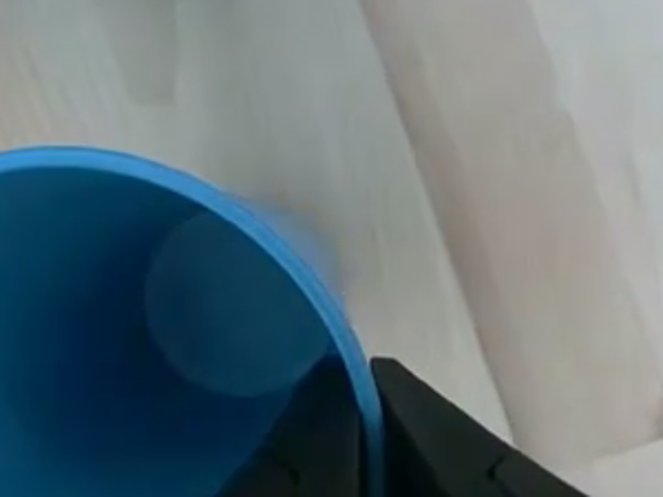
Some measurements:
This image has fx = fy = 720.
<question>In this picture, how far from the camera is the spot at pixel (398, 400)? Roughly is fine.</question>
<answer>9 centimetres</answer>
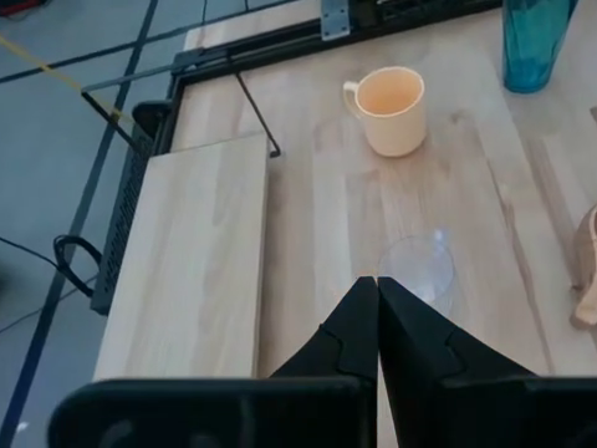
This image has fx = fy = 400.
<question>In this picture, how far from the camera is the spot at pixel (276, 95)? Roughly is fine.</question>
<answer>69 centimetres</answer>
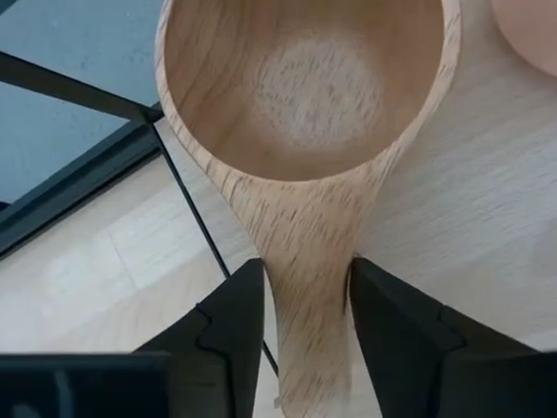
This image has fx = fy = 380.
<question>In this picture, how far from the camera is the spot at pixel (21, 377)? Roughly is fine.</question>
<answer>4 centimetres</answer>
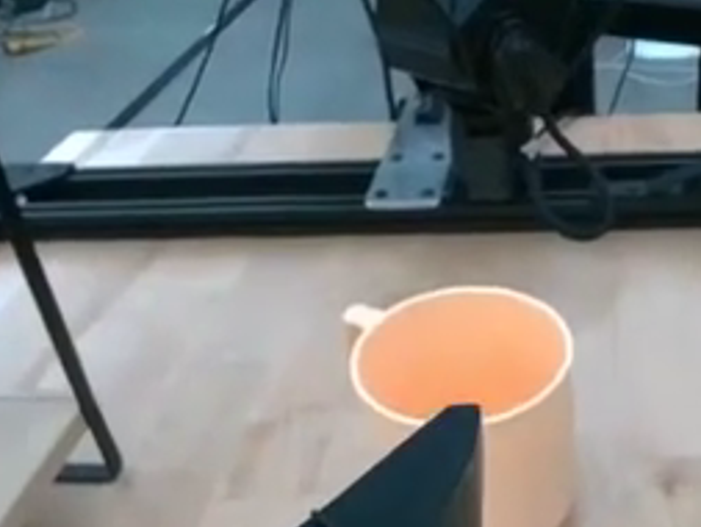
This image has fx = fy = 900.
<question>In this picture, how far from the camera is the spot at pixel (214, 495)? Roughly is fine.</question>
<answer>43 centimetres</answer>
